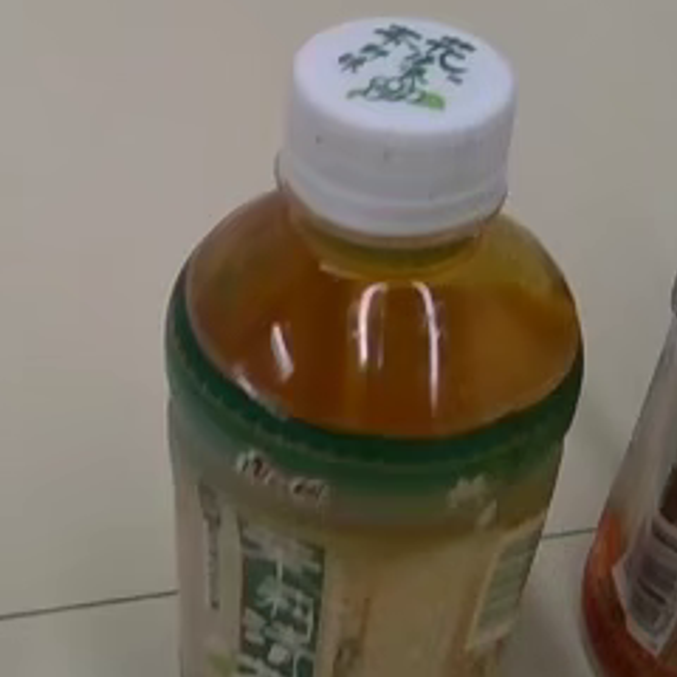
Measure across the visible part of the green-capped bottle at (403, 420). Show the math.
Real size ≈ 5.9 cm
Endpoints: (170, 420), (571, 420)
Apparent size = 571 - 170 = 401 px
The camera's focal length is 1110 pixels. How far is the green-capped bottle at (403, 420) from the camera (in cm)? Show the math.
Depth = focal length · real size / apparent size = 1110 · 5.9 / 401 = 16.3 cm
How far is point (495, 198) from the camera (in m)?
0.145
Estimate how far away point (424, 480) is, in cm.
15.1
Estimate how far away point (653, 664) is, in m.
0.215
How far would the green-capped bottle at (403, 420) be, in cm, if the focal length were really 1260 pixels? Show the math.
Depth = focal length · real size / apparent size = 1260 · 5.9 / 401 = 18.5 cm
